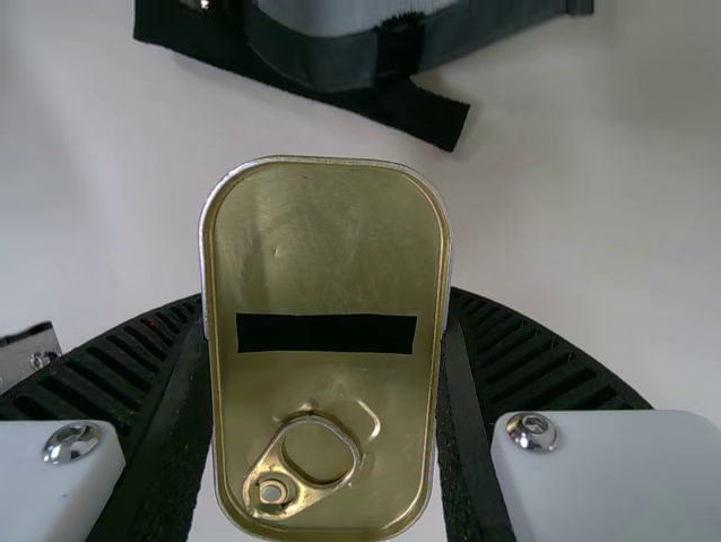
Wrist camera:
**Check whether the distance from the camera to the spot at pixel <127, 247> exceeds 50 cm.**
No.

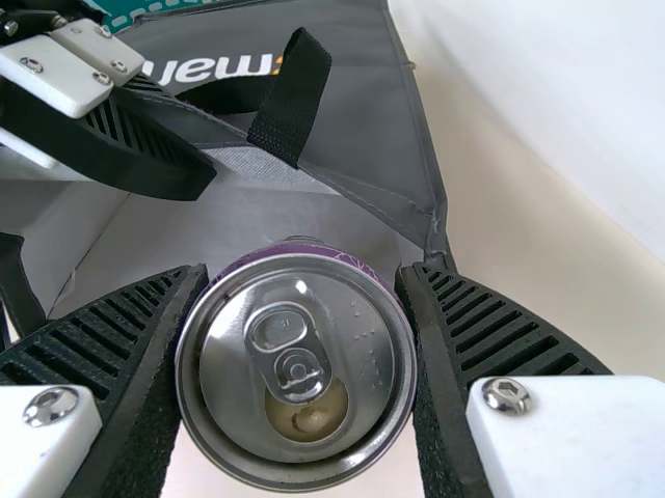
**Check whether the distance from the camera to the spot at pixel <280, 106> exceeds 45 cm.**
No.

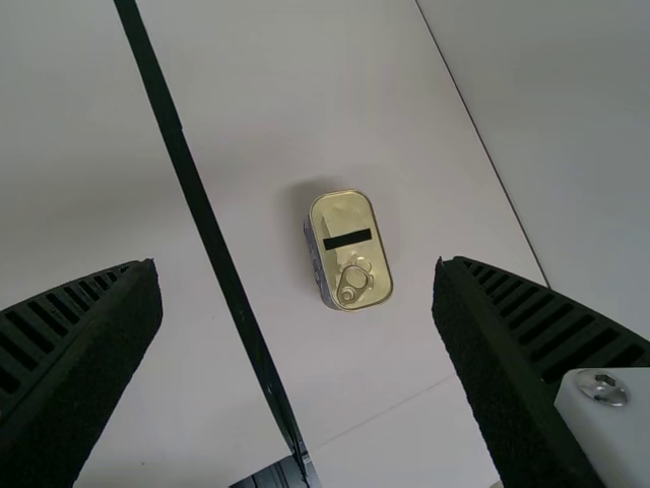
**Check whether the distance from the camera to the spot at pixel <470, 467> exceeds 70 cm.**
No.

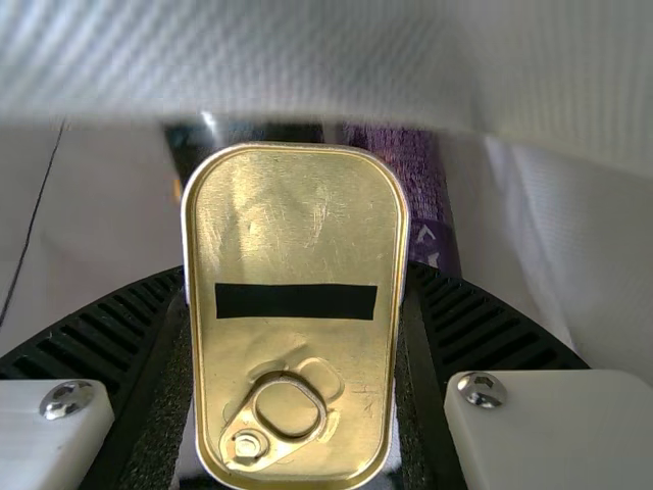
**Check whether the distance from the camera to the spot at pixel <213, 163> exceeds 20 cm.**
No.

